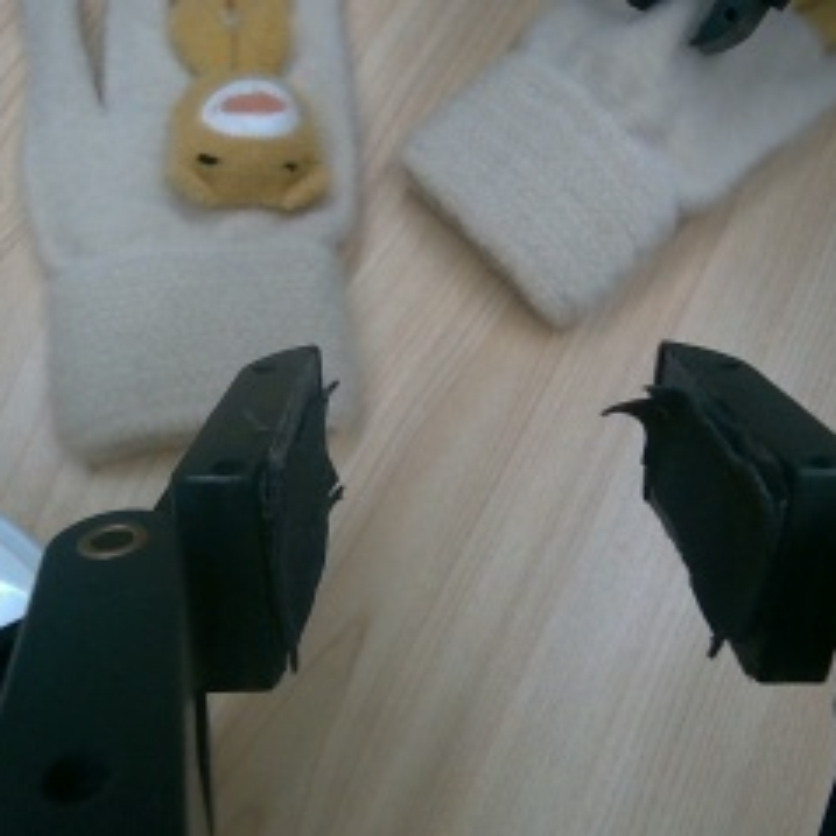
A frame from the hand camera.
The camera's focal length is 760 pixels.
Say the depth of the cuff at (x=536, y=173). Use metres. Approximately 0.217 m.
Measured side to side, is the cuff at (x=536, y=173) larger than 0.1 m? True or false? False.
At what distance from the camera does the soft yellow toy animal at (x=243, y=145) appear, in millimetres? 198 mm or so.
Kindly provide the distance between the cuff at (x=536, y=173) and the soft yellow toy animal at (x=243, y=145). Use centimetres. Somewhere around 8.2 cm.
